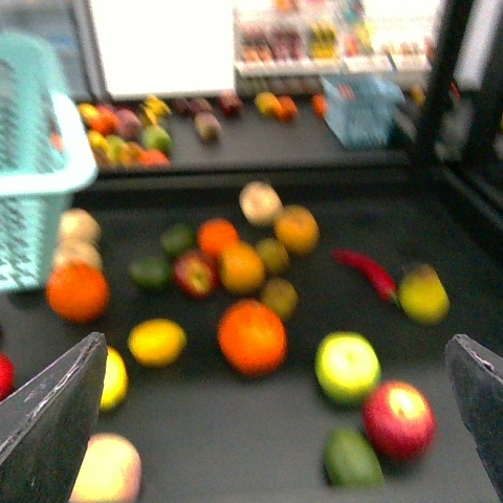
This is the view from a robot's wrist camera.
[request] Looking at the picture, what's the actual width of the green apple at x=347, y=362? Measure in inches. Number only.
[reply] 3
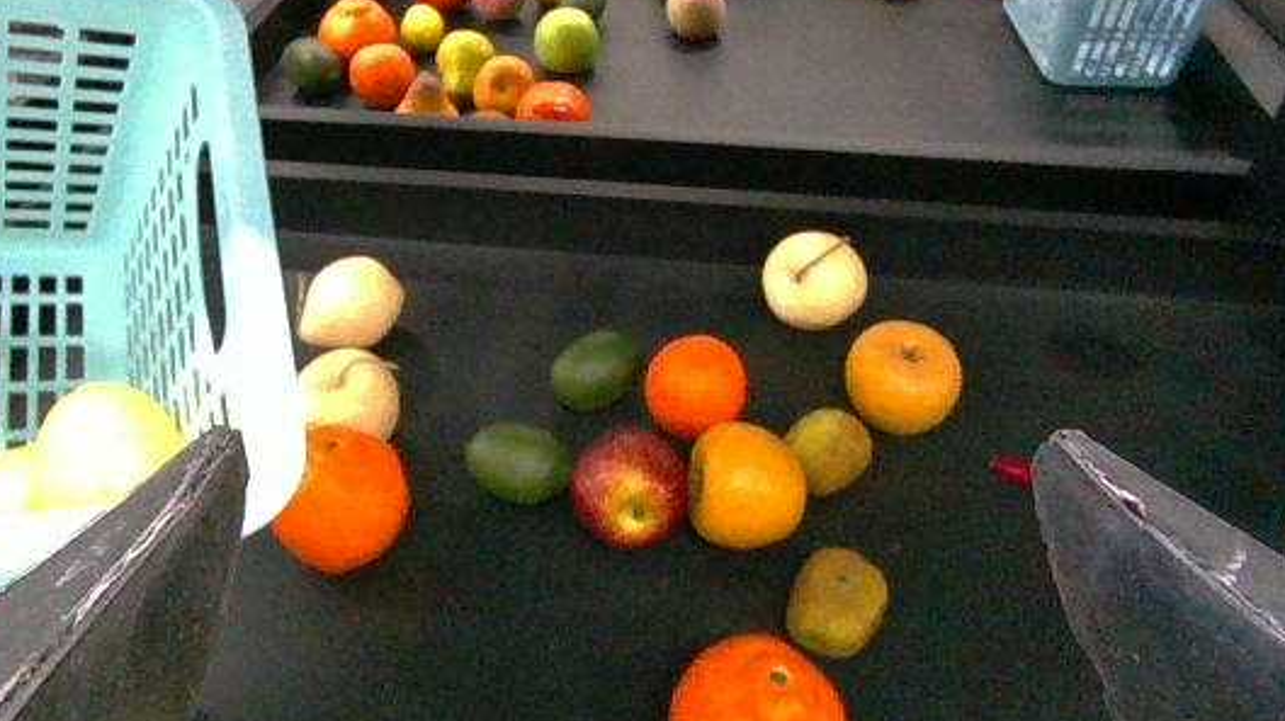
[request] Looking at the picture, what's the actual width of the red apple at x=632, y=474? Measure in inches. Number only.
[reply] 3
